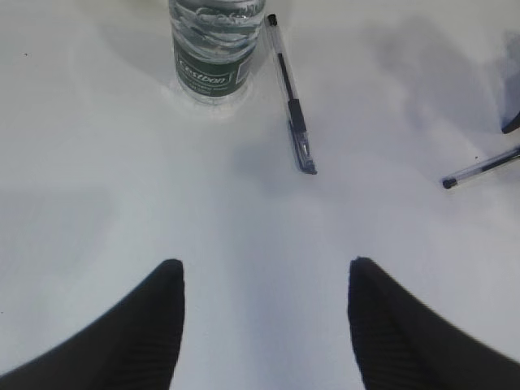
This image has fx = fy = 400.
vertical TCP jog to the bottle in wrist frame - 7.0 centimetres up
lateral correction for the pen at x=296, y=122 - right
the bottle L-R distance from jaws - 3.1 centimetres left
